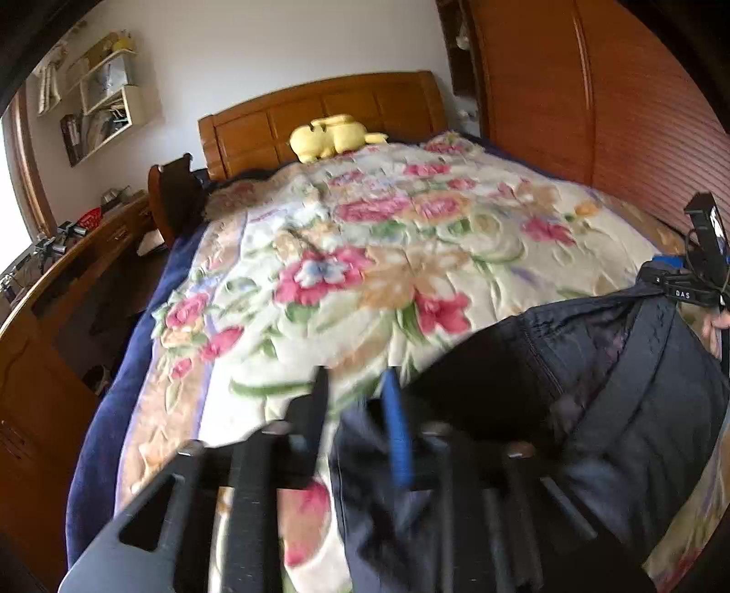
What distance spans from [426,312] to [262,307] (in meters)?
0.29

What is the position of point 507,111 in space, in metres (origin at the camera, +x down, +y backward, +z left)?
(-0.963, -1.001, -0.738)

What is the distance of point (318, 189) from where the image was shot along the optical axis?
100.0cm

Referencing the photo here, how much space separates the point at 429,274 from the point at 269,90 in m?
1.52

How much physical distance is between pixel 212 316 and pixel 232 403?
0.24 meters

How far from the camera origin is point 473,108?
1.34 meters

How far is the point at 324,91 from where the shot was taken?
122.6 centimetres

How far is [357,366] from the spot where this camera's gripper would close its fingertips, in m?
0.23

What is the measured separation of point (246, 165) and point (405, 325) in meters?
1.40

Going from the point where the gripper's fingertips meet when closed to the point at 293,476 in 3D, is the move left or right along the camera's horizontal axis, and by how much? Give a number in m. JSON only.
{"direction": "left", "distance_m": 0.019}

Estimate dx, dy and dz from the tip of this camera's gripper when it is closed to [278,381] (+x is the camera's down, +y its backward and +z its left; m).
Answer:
(0.064, -0.225, 0.106)

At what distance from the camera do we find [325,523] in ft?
0.68

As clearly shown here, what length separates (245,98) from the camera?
1194 mm

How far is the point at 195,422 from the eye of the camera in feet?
1.05

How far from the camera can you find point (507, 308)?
0.38m

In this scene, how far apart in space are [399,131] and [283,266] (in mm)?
1285

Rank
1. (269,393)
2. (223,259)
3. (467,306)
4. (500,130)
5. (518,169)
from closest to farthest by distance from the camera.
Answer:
(269,393) < (467,306) < (223,259) < (518,169) < (500,130)

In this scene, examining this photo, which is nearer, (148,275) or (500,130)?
(148,275)

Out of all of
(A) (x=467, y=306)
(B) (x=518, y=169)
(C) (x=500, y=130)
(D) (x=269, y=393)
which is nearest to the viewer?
(D) (x=269, y=393)

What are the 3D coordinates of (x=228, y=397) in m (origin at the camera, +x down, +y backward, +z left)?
(0.126, -0.347, 0.179)

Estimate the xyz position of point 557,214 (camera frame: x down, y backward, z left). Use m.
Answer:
(-0.235, -0.559, -0.508)

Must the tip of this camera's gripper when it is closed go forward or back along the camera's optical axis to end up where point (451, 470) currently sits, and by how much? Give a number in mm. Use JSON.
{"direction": "back", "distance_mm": 69}

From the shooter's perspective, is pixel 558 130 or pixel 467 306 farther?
pixel 558 130

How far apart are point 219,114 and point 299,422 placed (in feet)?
5.68

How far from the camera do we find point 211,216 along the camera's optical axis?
100.2 cm

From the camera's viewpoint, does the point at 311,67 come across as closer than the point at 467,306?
No

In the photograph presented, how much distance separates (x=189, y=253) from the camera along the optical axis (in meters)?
0.76
